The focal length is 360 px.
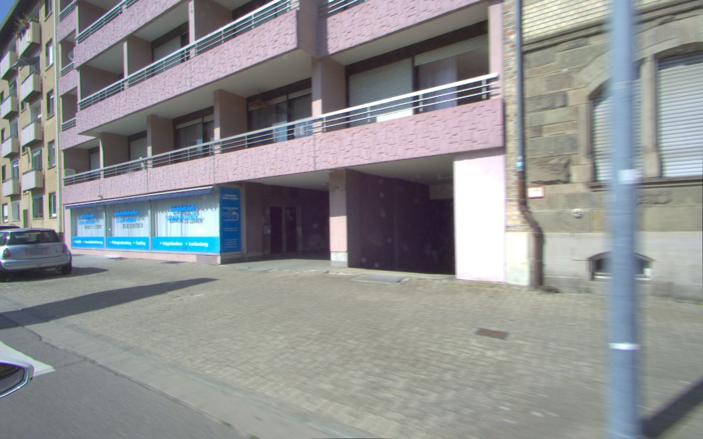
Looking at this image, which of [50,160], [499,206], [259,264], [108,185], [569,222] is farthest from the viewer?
[50,160]

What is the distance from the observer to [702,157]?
546 centimetres

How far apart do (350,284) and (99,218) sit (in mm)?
15997

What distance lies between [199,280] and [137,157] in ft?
37.4

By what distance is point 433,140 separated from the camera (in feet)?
25.0

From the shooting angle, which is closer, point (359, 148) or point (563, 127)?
point (563, 127)

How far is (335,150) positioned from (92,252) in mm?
15450

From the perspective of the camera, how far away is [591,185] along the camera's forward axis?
6036 mm

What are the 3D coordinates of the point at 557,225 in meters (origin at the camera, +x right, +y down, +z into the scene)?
(3.64, -0.02, 6.37)

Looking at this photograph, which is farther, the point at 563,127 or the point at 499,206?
the point at 499,206

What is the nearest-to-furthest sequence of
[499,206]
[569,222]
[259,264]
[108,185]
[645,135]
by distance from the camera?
[645,135], [569,222], [499,206], [259,264], [108,185]

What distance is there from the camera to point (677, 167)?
18.4 ft

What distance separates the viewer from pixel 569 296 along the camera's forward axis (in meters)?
5.96

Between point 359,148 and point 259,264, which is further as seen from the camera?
point 259,264

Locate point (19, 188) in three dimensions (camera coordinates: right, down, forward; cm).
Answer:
(-2309, -254, 2496)

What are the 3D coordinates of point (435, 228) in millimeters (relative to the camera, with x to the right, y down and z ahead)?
(3619, 98, 15477)

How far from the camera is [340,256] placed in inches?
409

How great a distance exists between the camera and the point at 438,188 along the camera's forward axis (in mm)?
14814

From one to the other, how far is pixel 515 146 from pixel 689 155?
249cm

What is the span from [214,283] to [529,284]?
6852mm

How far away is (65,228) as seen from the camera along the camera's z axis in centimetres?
1963

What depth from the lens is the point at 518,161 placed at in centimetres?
681

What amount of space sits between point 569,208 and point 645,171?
442cm
